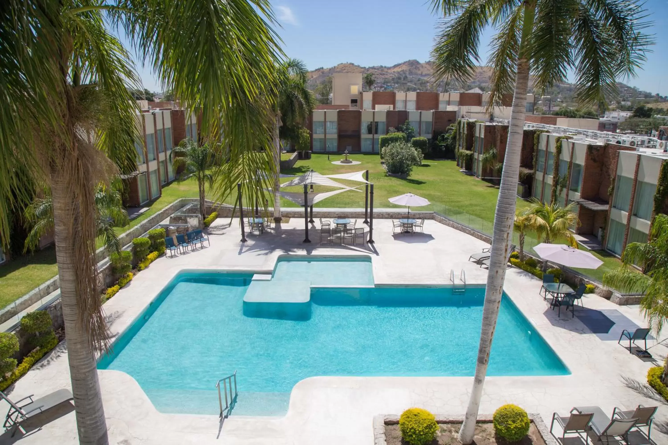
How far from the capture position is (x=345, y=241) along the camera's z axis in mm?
22359

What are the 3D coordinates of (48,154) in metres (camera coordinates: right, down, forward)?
(-3.05, -0.73, 4.91)

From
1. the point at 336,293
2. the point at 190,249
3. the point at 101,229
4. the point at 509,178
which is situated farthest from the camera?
the point at 190,249

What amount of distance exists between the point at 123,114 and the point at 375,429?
7.41 metres

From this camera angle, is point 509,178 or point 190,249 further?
point 190,249

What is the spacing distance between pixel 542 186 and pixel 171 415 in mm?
27608

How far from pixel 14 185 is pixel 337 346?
37.6 feet

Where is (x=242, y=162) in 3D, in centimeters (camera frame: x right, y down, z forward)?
(-83, -54, 417)

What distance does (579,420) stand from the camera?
9.01 m

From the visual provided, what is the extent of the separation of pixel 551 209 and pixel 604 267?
3.73 m

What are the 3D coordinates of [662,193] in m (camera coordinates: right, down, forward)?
(12.96, -1.16, 18.14)

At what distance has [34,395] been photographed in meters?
10.4

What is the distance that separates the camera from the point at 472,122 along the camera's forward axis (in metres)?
44.7

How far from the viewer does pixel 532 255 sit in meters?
19.2

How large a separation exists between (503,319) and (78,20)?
48.9 ft

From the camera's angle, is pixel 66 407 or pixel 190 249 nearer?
pixel 66 407

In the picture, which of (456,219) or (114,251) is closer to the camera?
(114,251)

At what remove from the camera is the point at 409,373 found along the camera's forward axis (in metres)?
12.6

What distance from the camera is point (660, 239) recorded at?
10320mm

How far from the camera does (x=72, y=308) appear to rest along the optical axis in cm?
604

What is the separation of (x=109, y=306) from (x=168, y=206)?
10.3m

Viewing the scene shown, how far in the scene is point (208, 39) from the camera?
3.40 meters

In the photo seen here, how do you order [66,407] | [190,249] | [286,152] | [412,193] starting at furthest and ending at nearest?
1. [286,152]
2. [412,193]
3. [190,249]
4. [66,407]
